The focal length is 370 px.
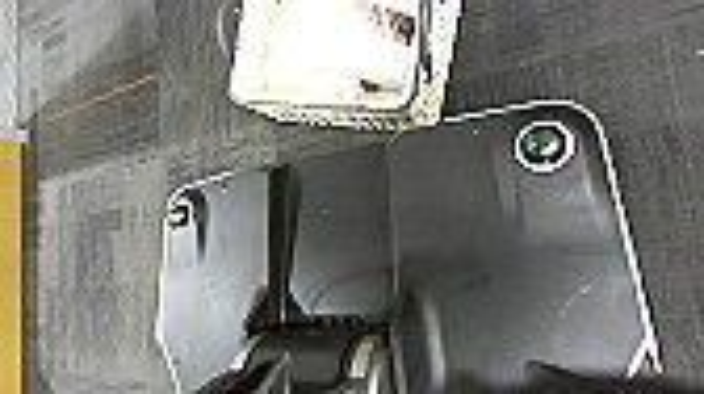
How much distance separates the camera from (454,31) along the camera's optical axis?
0.688 m

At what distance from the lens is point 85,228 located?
118.7 centimetres

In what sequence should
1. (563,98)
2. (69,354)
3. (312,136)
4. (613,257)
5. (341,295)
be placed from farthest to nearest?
1. (69,354)
2. (312,136)
3. (563,98)
4. (341,295)
5. (613,257)

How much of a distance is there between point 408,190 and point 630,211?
15.58 inches

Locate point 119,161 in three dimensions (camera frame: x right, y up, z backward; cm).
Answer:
(-68.8, 12.0, -112.8)

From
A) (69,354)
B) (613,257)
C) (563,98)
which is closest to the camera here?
(613,257)

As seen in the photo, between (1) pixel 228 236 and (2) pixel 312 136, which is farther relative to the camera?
(2) pixel 312 136

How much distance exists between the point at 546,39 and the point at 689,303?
46.8cm

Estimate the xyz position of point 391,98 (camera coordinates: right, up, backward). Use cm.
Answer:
(9.3, 18.9, -67.8)

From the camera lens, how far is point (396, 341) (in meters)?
0.407

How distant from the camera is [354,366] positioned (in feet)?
1.252

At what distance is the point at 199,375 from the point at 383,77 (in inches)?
22.08

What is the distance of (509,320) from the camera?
36.8cm

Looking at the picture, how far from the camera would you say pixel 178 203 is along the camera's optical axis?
0.615m

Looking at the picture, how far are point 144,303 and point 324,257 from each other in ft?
2.604

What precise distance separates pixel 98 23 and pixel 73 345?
106.9 centimetres

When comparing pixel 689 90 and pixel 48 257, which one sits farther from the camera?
pixel 48 257

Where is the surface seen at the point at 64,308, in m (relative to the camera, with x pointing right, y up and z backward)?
(-0.927, -0.361, -1.216)

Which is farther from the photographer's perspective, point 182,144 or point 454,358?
point 182,144

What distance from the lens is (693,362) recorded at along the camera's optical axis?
0.530m

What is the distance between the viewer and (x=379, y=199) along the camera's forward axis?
0.496 metres

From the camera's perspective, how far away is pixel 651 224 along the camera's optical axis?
0.558m

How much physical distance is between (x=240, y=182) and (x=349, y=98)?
0.248m
